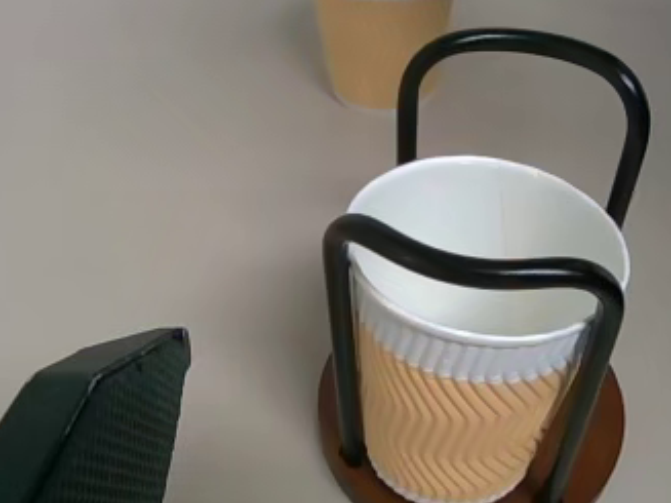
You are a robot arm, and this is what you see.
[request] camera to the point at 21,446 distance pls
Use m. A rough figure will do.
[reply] about 0.07 meters
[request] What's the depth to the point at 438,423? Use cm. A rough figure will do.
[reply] about 20 centimeters
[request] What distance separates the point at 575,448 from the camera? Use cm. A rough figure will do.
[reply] about 21 centimeters
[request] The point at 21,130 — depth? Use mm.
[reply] about 390 millimeters
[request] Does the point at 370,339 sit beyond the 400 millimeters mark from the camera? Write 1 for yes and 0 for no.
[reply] 0
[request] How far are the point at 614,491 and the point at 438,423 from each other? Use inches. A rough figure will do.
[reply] about 4 inches
